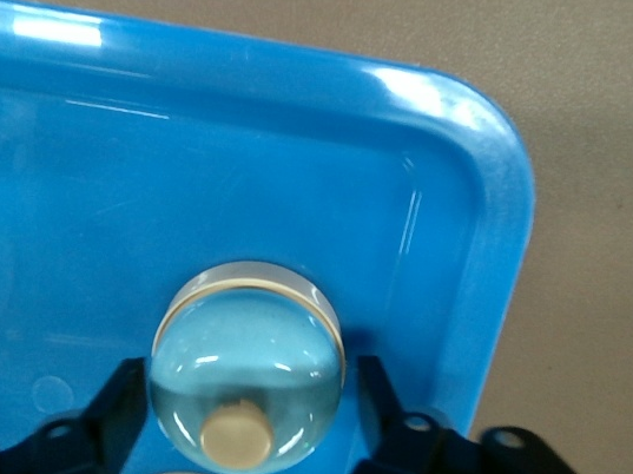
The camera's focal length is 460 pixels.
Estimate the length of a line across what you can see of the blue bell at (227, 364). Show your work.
True size ≈ 5.8 cm
Endpoints: (152, 351), (344, 386)
Size in the image = sqrt((344 - 152)^2 + (386 - 351)^2) = 195 px
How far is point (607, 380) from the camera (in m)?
0.163
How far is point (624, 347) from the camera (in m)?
0.160
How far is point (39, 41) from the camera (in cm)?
10.7
